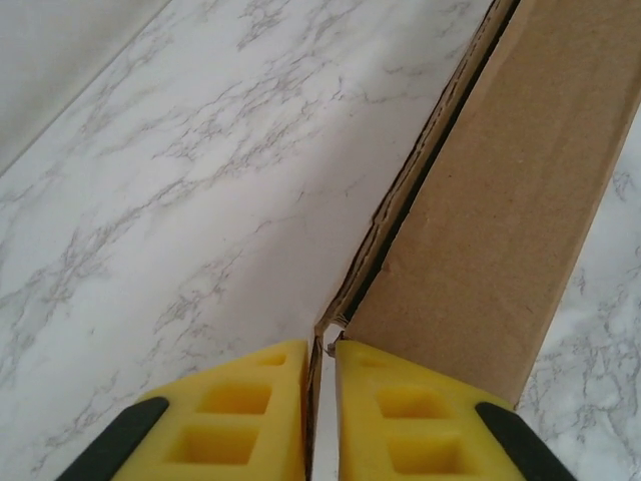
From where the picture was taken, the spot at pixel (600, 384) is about 8.7 in away.
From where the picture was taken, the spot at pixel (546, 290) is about 4.4 in away.
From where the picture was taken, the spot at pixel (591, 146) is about 4.9 in away.
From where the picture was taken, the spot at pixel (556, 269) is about 4.5 in away.
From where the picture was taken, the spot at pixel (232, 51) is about 17.2 in away.
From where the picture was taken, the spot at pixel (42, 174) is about 17.8 in away.
